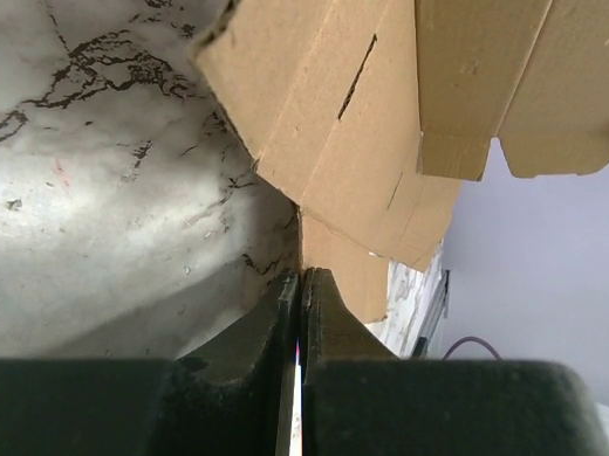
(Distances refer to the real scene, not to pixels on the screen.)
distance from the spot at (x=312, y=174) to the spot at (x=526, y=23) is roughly 11.4 cm
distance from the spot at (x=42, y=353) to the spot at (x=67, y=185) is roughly 3.4 cm
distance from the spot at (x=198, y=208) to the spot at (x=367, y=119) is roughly 7.5 cm
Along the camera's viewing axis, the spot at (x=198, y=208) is 13.4 cm out.
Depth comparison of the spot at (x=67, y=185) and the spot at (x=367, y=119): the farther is the spot at (x=367, y=119).
